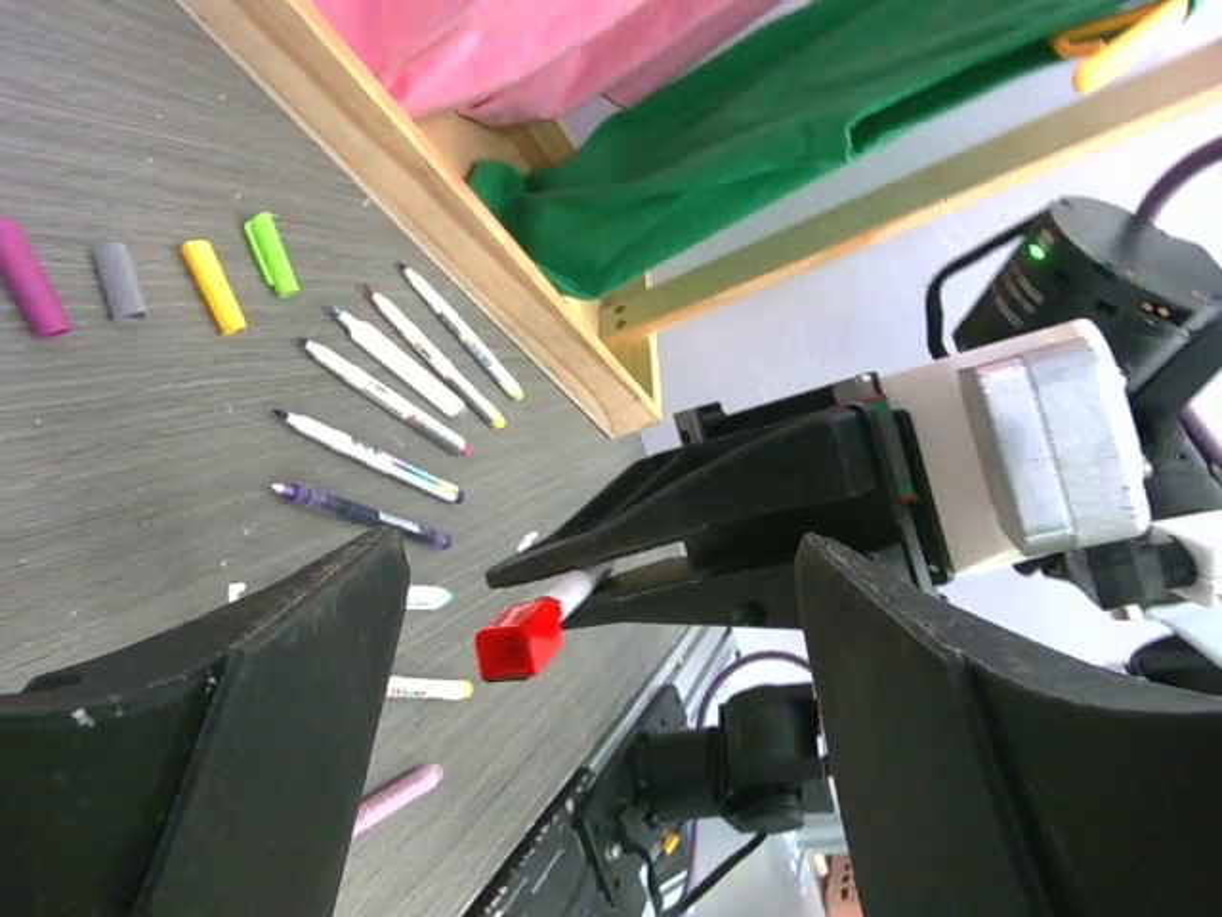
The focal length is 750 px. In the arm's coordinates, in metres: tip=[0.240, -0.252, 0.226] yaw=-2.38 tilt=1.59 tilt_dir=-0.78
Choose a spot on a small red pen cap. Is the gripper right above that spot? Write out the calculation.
Small red pen cap: at (516, 648)
Where the gripper would land: (12, 739)
Error right in the picture ≈ 0.014 m
Error up in the picture ≈ -0.008 m (as if seen from straight overhead; perspective puts the point's pixel above the landing spot)
Picture right, in the arm's axes = (cos(yaw), sin(yaw)) = (cos(-2.38), sin(-2.38)) = (-0.724, -0.690)
Picture up, in the arm's axes = (-sin(yaw), cos(yaw)) = (0.690, -0.724)
Move = error right × picture right + error up × picture up = 0.014 × (-0.724, -0.690) + (-0.008) × (0.690, -0.724) = (-0.016, -0.004) m
New position = tip + move = (0.240, -0.252) + (-0.016, -0.004) = (0.224, -0.256) m
Distance to move = √((-0.016)² + (-0.004)²) = 0.016 m
Lined up (within 0.02 m)? 0.016 < 0.02, so yes
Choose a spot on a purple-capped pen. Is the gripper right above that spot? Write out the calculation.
Purple-capped pen: at (298, 495)
Where the gripper would land: (12, 739)
Error right in the picture ≈ 0.056 m
Error up in the picture ≈ 0.131 m
Picture right, in the arm's axes = (cos(yaw), sin(yaw)) = (cos(-2.38), sin(-2.38)) = (-0.724, -0.690)
Picture up, in the arm's axes = (-sin(yaw), cos(yaw)) = (0.690, -0.724)
Move = error right × picture right + error up × picture up = 0.056 × (-0.724, -0.690) + 0.131 × (0.690, -0.724) = (0.050, -0.133) m
New position = tip + move = (0.240, -0.252) + (0.050, -0.133) = (0.290, -0.385) m
Distance to move = √(0.050² + (-0.133)²) = 0.142 m
Lined up (within 0.02 m)? 0.142 ≥ 0.02, so no
